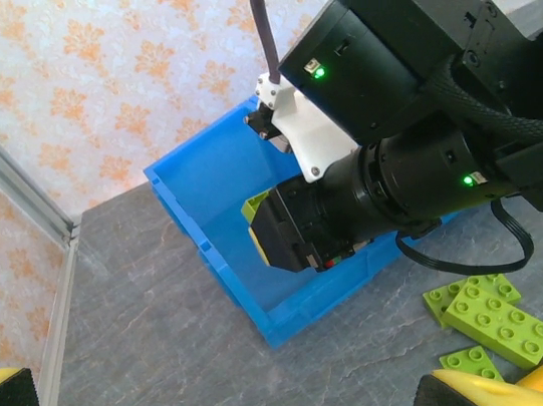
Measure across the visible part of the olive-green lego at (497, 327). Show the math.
Physical size ≈ 3.6 cm
Edges: (487, 347), (510, 305)
Size in the image = √((510 - 487)² + (347 - 305)²) = 48 px
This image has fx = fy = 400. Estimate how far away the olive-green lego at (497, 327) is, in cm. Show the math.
Depth = focal length · physical size / size in the image = 400 · 3.6 / 48 = 30.0 cm
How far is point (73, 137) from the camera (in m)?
0.614
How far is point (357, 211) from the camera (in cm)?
23.4
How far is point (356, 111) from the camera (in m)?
0.180
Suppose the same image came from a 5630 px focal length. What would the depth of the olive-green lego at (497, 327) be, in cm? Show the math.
Depth = focal length · physical size / size in the image = 5630 · 3.6 / 48 = 422.2 cm
